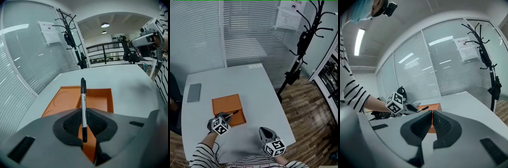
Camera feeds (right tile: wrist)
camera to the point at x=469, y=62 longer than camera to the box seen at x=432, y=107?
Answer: yes
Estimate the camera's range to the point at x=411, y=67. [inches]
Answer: Its depth is about 44.0 inches.
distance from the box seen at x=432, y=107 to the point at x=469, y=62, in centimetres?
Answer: Somewhere around 90.0 centimetres.
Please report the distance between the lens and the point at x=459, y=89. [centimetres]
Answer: The depth is 72.0 centimetres.
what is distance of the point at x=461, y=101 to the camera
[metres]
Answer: Looks like 0.430 metres.
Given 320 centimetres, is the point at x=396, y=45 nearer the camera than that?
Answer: yes
